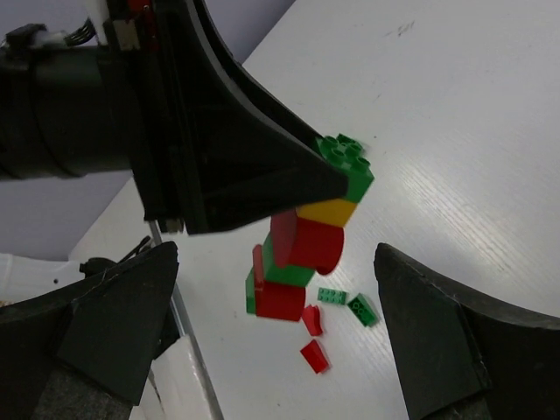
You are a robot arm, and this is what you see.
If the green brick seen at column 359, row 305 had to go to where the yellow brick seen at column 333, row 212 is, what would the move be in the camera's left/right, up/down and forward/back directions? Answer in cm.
left: 5.2, up: 10.4 and back: 17.7
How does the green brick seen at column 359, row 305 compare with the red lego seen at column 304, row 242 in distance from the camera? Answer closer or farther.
farther
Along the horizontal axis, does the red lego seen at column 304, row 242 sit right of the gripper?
yes
